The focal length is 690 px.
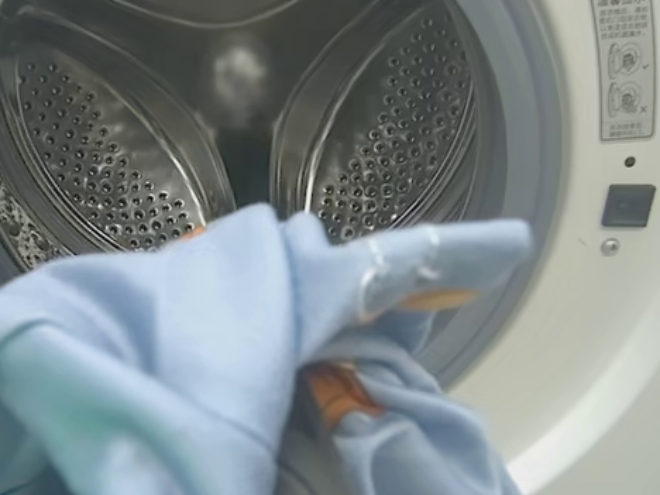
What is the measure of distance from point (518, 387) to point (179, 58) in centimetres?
42.4

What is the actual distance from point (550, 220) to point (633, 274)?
0.196ft

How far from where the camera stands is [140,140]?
681mm

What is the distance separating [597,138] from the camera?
1.159 ft

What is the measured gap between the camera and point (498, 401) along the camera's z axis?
0.415 m

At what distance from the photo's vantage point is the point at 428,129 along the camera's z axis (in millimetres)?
705

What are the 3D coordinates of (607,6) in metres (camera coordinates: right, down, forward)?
(0.120, -0.106, 0.327)

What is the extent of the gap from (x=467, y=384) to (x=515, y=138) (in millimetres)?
141

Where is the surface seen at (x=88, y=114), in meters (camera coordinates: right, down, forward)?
(-0.242, -0.133, 0.666)

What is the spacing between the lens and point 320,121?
2.245 feet

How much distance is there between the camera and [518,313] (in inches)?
15.30

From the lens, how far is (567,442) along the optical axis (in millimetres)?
423

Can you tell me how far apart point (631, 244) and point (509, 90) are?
0.110 metres

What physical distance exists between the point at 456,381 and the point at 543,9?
0.199 metres

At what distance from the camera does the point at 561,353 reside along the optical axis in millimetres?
406

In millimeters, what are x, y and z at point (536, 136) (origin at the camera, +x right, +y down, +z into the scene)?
(95, -52, 345)

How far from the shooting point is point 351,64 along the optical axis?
66.1cm
